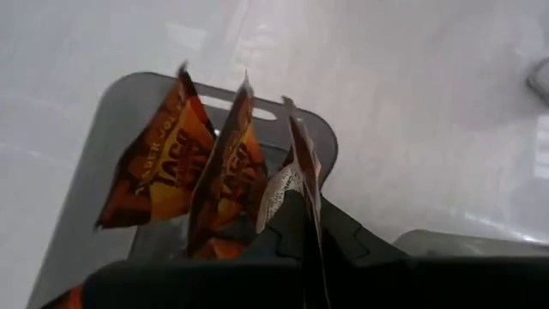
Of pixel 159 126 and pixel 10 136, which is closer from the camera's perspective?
pixel 159 126

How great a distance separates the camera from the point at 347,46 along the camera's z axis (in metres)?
0.265

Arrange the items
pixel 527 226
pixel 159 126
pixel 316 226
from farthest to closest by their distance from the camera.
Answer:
pixel 527 226 > pixel 159 126 > pixel 316 226

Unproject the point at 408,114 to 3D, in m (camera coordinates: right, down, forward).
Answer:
(0.123, -0.040, 0.259)

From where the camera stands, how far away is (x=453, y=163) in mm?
255

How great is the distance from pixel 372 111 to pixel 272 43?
114 millimetres

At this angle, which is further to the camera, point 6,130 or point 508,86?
point 508,86

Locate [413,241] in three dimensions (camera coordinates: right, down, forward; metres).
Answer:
(0.119, 0.073, 0.240)

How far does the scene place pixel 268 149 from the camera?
0.241 meters

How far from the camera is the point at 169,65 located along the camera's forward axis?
0.253 meters

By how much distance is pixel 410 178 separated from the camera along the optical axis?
0.250m

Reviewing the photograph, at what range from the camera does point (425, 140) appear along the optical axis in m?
0.256

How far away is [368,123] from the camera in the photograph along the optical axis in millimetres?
255

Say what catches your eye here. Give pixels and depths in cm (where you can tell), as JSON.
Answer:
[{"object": "grey tray", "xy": [120, 112], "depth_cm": 16.4}, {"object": "orange packet", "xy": [302, 185]}]

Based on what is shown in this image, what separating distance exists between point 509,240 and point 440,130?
0.377 feet

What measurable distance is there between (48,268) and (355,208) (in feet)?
0.836

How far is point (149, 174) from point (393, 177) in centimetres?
20.3

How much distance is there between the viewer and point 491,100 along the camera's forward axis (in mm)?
266
